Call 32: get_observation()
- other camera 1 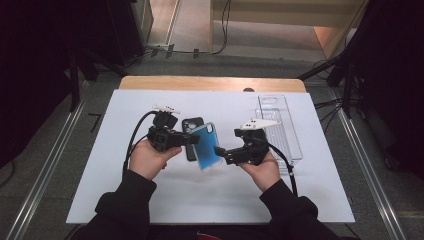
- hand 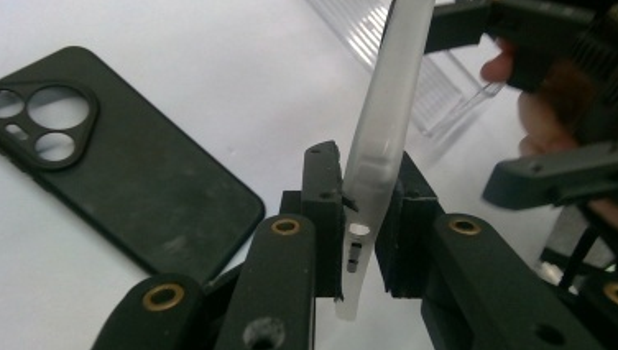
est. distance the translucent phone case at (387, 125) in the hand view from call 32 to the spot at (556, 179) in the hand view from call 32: 78 mm
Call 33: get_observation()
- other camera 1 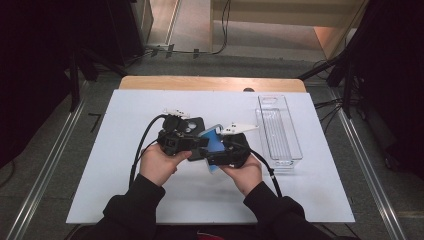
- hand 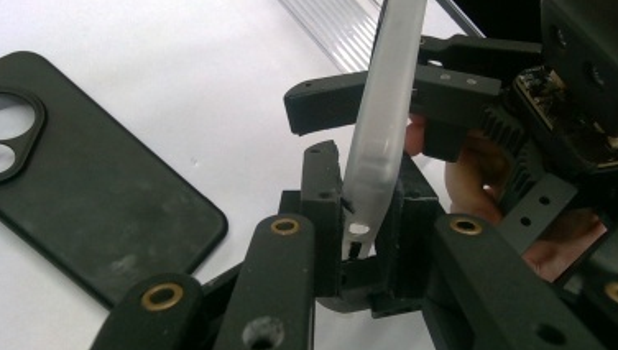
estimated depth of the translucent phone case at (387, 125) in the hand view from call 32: 80 mm
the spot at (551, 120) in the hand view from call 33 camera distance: 127 mm
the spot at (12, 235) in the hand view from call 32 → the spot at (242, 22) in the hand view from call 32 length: 221 mm
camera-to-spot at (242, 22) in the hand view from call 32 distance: 301 mm
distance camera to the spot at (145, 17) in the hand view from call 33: 268 mm
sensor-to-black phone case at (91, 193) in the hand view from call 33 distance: 196 mm
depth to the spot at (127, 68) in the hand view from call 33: 245 mm
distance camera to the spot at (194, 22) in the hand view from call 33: 285 mm
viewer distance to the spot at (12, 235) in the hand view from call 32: 184 mm
